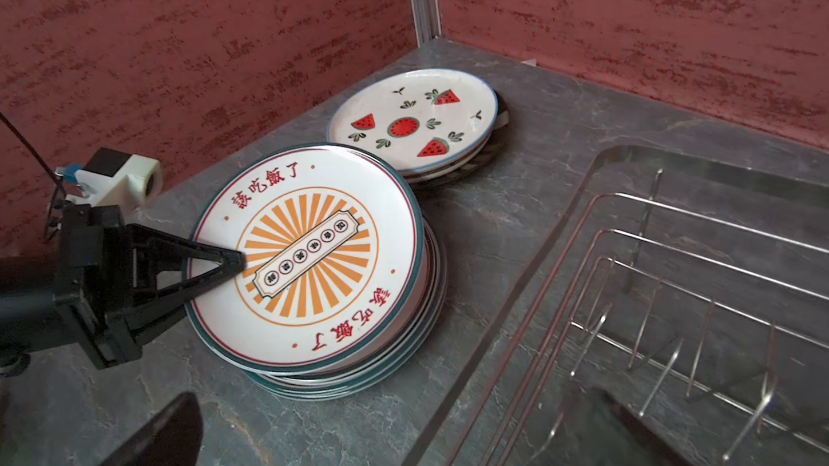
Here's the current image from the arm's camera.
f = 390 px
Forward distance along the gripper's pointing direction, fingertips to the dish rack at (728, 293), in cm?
15.7 centimetres
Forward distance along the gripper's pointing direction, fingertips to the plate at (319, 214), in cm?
22.1 centimetres
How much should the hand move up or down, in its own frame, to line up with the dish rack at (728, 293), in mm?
98 millimetres down
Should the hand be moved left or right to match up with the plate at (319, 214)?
Left
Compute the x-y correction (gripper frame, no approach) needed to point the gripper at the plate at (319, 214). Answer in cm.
5.0 centimetres left, 7.0 centimetres down
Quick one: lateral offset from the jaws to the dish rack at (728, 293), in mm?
254 millimetres right
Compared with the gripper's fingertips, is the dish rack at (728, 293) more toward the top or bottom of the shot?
Top
